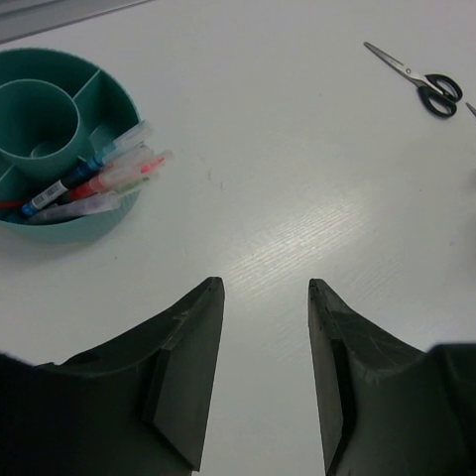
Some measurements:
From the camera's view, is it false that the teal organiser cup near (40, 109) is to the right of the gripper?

Yes.

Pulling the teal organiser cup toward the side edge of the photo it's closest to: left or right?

Left.

